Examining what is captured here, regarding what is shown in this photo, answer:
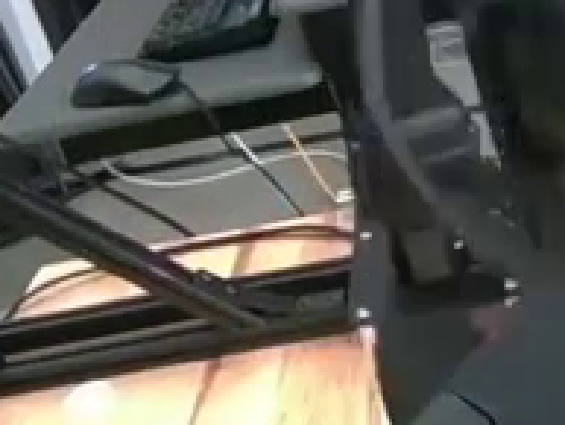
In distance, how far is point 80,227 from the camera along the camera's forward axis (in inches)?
27.18

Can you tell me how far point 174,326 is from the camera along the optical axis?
0.746 meters

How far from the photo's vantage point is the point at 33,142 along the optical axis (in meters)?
1.049

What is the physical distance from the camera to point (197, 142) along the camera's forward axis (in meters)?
1.056

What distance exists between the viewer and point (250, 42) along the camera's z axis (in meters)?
1.123

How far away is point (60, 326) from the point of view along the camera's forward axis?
778mm

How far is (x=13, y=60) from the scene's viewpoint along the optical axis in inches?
137.70
